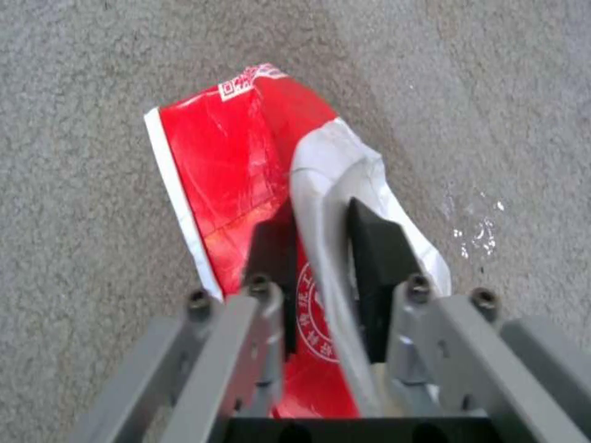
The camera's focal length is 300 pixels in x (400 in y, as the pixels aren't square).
**Question:** Pixel (261, 61) vs pixel (470, 50): is the first one farther from the camera? (Y/N)
**Answer:** N

**Question:** how about pixel (52, 143), is it farther than 10 cm from the camera
(Y/N)
**Answer:** Y

**Question:** How far back from the lens is pixel (221, 35)? (in cm)
**Answer:** 14.7 cm

